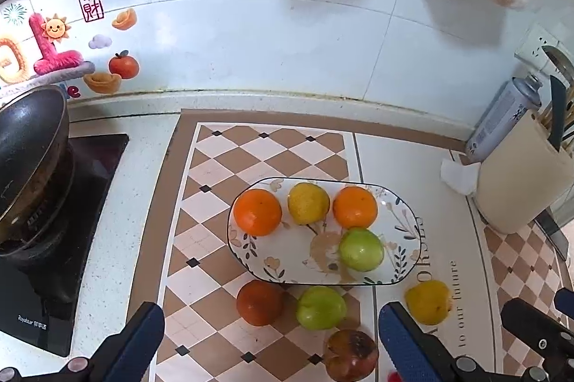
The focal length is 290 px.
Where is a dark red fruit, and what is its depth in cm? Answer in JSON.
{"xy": [260, 303], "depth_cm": 31.4}
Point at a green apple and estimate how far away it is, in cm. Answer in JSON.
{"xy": [361, 249], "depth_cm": 34.2}
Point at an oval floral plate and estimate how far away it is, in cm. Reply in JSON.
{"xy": [401, 261], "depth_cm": 38.1}
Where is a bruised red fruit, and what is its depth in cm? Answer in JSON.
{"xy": [349, 355], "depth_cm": 28.1}
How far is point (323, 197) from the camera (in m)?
0.37
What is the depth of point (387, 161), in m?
0.48
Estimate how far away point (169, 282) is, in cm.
36.7
